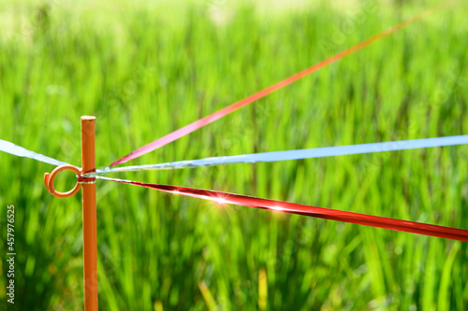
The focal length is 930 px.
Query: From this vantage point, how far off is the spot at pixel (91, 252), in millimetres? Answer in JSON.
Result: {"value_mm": 780}
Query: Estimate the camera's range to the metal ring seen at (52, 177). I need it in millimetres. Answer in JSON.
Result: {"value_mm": 758}
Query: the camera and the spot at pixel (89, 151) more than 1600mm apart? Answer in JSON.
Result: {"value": false}
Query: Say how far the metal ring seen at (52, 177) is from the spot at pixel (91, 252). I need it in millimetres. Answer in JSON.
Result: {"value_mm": 72}
